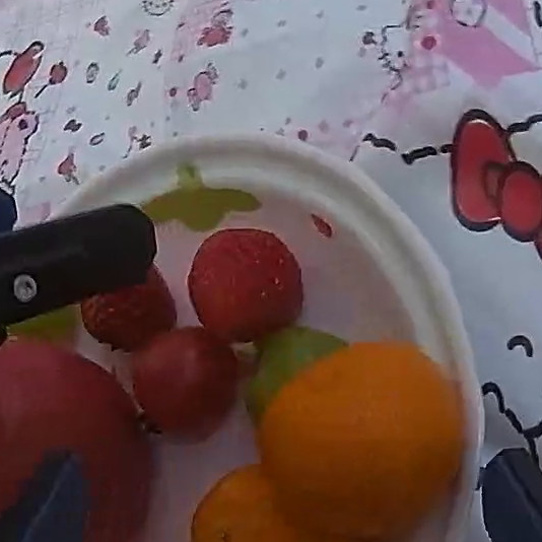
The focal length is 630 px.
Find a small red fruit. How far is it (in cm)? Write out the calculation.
Location: (245, 281)
Edges: (188, 285), (301, 285)
Apparent size = 301 − 188 = 113 px
Physical size ≈ 3.3 cm
Distance from the camera = focal length × physical size ÷ apparent size = 630 × 3.3 ÷ 113 = 18.4 cm
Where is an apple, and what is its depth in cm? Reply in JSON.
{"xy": [42, 396], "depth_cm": 16.6}
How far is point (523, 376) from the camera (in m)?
0.149
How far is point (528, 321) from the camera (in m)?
0.151
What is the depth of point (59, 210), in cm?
22.9
